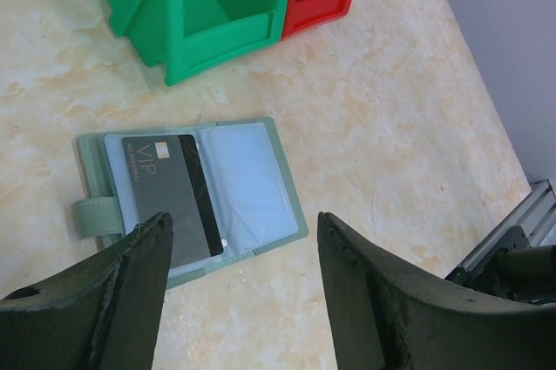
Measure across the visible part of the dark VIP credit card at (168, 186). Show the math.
True size ≈ 8.4 cm
Edge pixels: (156, 136), (188, 263)
Size in pixels = √((188 − 156)² + (263 − 136)²) = 131 px
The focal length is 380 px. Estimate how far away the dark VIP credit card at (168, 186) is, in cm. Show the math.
Depth = focal length × true size ÷ size in pixels = 380 × 8.4 ÷ 131 = 24.4 cm
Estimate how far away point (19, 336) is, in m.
0.05
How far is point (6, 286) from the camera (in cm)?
18.8
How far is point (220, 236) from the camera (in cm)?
25.5
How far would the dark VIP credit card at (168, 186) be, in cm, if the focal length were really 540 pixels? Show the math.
Depth = focal length × true size ÷ size in pixels = 540 × 8.4 ÷ 131 = 34.6 cm
